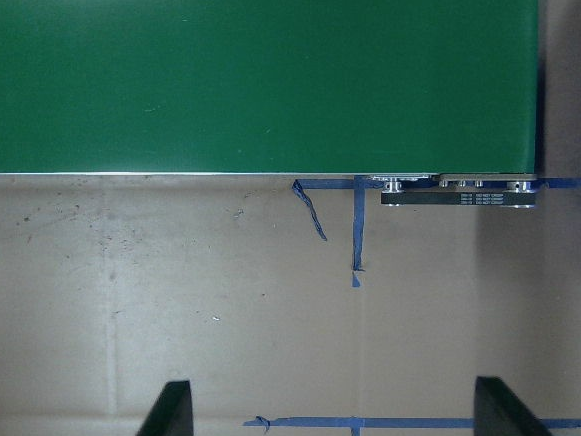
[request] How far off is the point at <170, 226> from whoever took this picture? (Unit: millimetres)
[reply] That's 459 millimetres.
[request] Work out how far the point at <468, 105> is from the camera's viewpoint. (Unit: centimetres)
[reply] 37.5 centimetres from the camera.
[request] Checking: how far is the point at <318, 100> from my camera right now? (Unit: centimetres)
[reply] The depth is 37.9 centimetres.
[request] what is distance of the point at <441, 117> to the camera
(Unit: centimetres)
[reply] The point at <441, 117> sits about 37.6 centimetres away.
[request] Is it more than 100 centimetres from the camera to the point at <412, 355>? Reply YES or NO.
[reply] NO
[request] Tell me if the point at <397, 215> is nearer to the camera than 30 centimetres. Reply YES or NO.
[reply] NO
